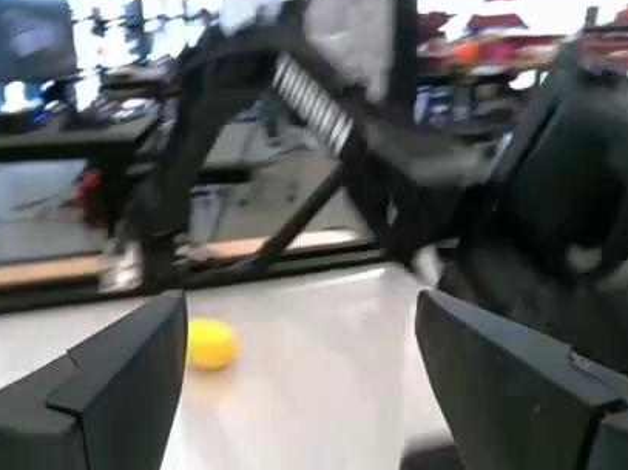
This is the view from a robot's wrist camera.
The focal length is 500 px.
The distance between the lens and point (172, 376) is 89 mm.
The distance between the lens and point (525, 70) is 4023 mm.
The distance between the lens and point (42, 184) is 3869 mm.
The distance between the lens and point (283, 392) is 499 mm.
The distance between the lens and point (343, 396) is 496 mm.
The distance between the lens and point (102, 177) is 1164 mm.
